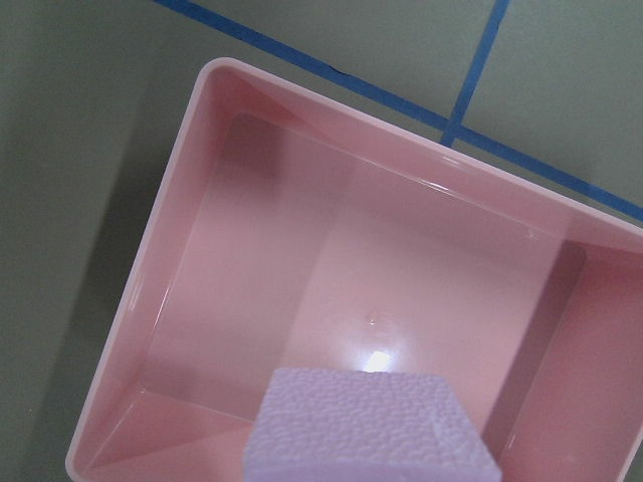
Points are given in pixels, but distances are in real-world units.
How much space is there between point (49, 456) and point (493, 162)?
1.350 feet

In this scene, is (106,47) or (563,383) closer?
(106,47)

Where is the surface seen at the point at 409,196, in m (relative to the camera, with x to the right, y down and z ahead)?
(0.067, -0.036, 0.356)

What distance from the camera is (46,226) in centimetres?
33.4

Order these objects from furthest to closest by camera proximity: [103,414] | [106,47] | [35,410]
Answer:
[35,410], [106,47], [103,414]

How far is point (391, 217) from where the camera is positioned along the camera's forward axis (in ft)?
1.17

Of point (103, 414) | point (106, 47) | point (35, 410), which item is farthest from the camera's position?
point (35, 410)

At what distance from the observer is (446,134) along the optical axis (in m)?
0.36

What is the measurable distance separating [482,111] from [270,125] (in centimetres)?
16.2

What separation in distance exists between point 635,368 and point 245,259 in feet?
0.92

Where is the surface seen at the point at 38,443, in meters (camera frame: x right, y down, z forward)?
(-0.216, 0.153, 0.354)

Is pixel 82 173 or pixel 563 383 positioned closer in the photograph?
pixel 82 173

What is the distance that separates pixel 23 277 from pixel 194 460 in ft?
0.59

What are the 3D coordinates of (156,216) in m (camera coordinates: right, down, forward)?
(-0.085, -0.014, 0.240)

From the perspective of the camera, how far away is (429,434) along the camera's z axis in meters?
0.10

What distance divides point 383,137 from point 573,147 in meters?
0.19

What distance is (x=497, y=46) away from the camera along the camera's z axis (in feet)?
1.15

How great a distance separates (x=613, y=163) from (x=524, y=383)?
193mm

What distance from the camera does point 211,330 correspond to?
1.164 ft

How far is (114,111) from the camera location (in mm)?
328

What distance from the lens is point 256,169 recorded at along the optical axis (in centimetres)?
34.2

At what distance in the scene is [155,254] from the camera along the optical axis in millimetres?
266

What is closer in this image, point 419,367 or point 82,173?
point 82,173
